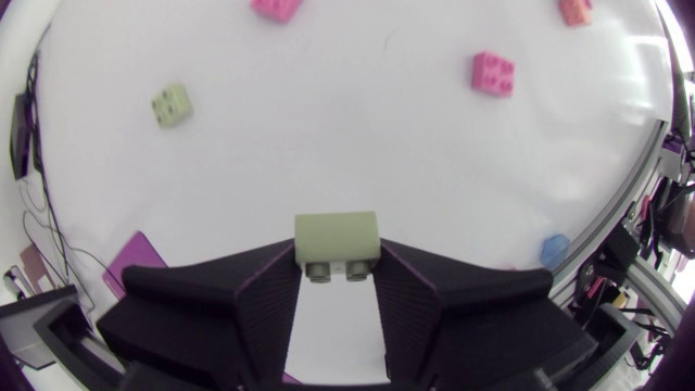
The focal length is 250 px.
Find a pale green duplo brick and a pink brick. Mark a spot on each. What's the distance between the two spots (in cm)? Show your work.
Pale green duplo brick: pixel (337, 237), depth ≈ 8.8 cm
Pink brick: pixel (493, 68), depth ≈ 15.0 cm
Gap in the image plane ≈ 16.1 cm
Depth gap = 15.0 − 8.8 = 6.2 cm
Total distance = √(gap in the image plane² + depth gap²) = √(16.1² + 6.2²) = 17.3 cm
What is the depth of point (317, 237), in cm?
8.8
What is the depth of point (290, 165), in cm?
19.8
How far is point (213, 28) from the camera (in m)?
0.169
